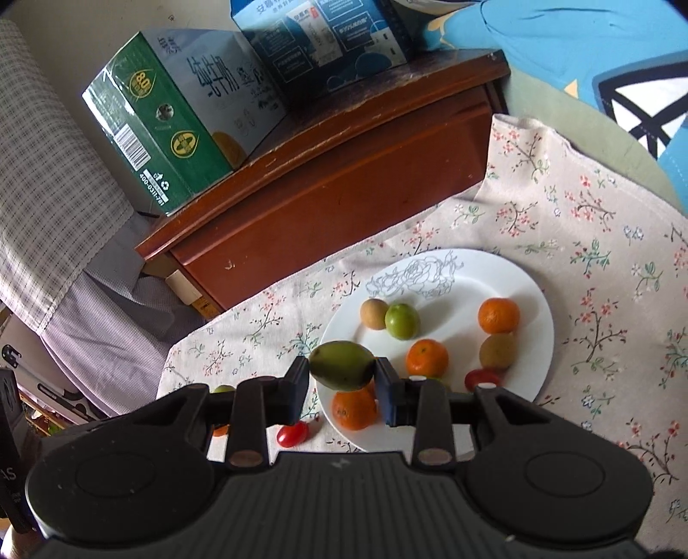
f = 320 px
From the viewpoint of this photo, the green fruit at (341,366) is 138 millimeters away.
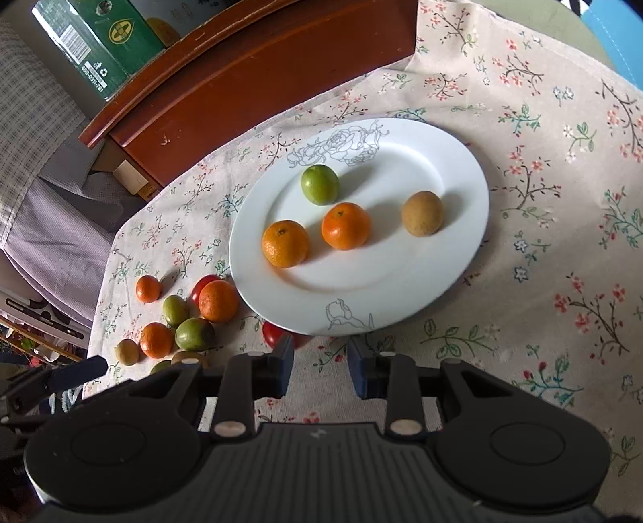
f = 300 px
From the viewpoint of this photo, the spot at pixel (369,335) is 173 millimeters away.
